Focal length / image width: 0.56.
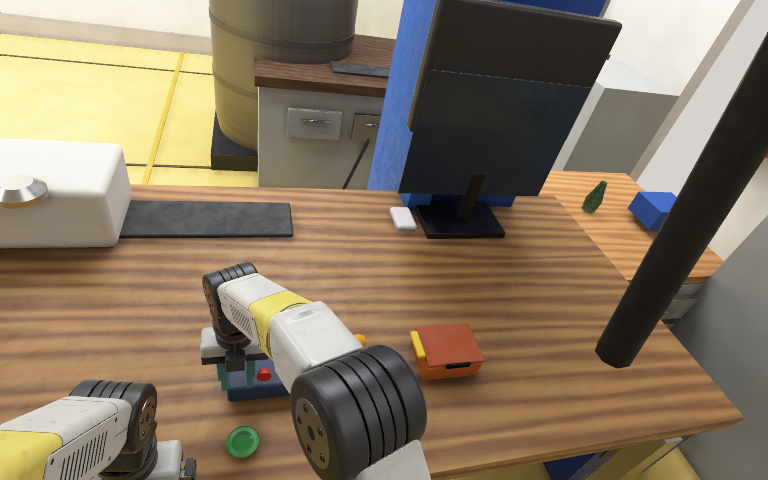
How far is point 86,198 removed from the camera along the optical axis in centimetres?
102.4

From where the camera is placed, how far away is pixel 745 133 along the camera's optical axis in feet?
1.822

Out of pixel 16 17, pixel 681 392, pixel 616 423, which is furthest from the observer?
pixel 16 17

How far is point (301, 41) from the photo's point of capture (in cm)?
257.3

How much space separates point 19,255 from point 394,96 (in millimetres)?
1213

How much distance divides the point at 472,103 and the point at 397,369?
0.957 meters

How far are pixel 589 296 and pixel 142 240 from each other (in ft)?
4.258

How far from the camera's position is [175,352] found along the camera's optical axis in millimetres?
949

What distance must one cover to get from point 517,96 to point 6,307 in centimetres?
133.0

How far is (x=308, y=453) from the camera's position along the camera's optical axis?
1.343 feet

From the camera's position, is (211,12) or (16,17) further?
(16,17)

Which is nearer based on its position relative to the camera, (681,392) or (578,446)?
(578,446)

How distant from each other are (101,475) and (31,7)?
4.942m

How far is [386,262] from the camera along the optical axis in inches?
50.91

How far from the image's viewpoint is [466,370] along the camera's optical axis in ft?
3.340

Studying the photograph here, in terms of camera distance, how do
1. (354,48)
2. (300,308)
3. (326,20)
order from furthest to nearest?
1. (354,48)
2. (326,20)
3. (300,308)

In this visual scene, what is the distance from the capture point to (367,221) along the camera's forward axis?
1425 mm

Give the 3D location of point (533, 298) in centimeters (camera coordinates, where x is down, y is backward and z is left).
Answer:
(17.2, -129.4, -43.9)

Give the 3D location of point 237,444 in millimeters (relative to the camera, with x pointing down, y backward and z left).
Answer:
(383, -825, 274)

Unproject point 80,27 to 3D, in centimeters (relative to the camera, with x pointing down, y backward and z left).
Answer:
(-195.0, -404.1, 278.5)

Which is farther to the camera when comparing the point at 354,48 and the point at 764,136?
the point at 354,48

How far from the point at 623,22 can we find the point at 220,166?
11.375 ft

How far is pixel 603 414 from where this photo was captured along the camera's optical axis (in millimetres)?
1033
